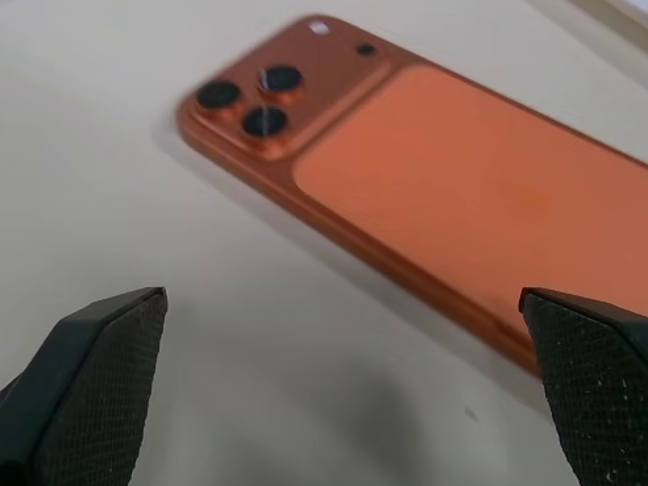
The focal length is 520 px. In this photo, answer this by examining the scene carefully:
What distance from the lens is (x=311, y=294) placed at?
0.135m

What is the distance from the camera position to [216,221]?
0.489 ft

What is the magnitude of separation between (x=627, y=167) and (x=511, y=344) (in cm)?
7.3

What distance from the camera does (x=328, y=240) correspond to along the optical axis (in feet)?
0.479

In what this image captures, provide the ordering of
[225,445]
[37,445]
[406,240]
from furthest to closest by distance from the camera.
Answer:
[406,240], [225,445], [37,445]

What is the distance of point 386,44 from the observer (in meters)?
0.184

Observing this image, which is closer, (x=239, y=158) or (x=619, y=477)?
(x=619, y=477)

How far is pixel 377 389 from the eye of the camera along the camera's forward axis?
119 millimetres

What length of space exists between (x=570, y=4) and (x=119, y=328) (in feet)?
0.737

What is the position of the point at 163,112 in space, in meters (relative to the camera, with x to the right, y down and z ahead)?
(-0.055, -0.045, 0.176)

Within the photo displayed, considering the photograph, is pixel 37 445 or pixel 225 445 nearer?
pixel 37 445

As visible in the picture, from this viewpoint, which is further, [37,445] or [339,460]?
[339,460]

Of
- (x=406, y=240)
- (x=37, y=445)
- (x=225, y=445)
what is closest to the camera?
(x=37, y=445)

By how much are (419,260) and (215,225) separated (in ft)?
0.191

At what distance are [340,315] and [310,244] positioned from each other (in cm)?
2.4

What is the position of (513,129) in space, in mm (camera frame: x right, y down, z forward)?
(58, -35, 164)

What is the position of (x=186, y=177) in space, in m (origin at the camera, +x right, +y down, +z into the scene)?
(-0.043, -0.020, 0.159)

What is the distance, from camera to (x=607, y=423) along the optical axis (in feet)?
0.244

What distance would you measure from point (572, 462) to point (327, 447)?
1.88 inches

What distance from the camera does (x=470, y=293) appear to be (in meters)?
0.127

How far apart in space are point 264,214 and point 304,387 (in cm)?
5.5

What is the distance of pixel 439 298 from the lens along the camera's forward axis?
0.129 metres

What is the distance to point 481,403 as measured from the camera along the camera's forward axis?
0.118 m
